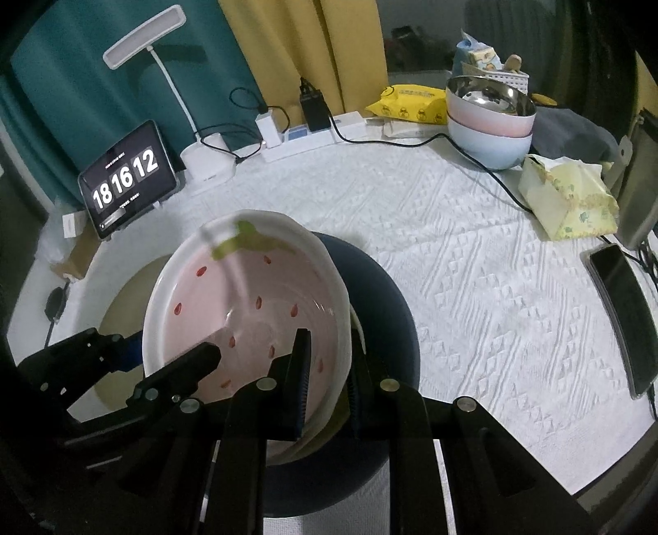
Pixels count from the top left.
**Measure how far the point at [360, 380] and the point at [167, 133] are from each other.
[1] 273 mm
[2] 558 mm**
2

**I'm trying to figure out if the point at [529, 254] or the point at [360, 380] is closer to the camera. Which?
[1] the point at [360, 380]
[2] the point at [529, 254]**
1

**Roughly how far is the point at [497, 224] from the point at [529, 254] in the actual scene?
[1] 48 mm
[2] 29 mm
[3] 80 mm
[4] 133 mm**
1

